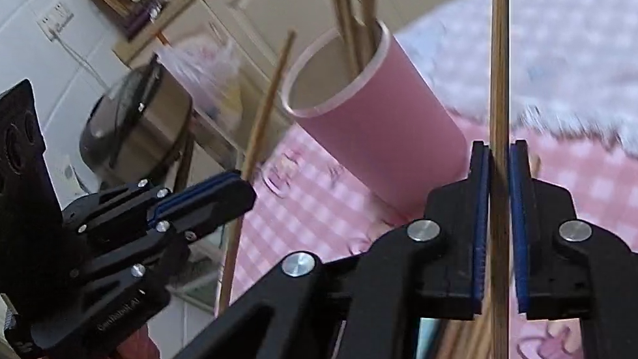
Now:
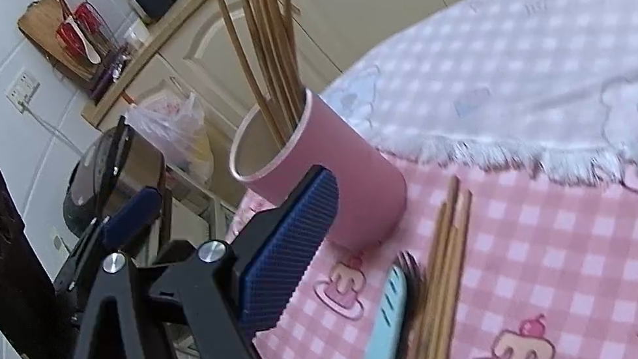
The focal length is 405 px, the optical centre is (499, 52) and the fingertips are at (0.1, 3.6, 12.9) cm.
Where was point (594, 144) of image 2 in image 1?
out of view
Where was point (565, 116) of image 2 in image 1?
out of view
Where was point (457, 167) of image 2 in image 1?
[527, 132]
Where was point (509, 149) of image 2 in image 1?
[586, 118]
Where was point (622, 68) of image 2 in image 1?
out of view
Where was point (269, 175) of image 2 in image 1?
[331, 112]
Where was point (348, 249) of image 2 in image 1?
[394, 207]
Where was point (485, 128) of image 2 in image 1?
[558, 96]
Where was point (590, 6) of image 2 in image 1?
out of view
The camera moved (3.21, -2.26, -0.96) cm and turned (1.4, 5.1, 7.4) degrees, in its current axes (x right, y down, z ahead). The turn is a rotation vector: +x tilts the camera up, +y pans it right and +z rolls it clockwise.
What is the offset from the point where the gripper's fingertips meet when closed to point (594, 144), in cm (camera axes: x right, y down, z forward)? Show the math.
Same point in image 1: out of view, so can't triangulate
Depth by eye: about 24.9 cm
Right of the camera: about 6.0 cm
Down from the camera: about 5.9 cm
From the fingertips = (right, down, depth) - fingertips = (6.0, 5.9, 24.9) - (0.1, 3.6, 12.9) = (5.9, 2.3, 12.0) cm
If I closed now, would that point be between the fingertips? no
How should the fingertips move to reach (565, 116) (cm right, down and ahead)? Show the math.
Same point in image 1: out of view, so can't triangulate
Depth by eye: about 27.6 cm
Right of the camera = (x - centre x) * depth / focal length = (565 - 499) * 27.6 / 405 = 4.5 cm
Down from the camera = (y - centre y) * depth / focal length = (116 - 52) * 27.6 / 405 = 4.4 cm
From the fingertips = (right, down, depth) - fingertips = (4.5, 4.4, 27.6) - (0.1, 3.6, 12.9) = (4.4, 0.8, 14.7) cm
If I closed now, would that point be between the fingertips? no
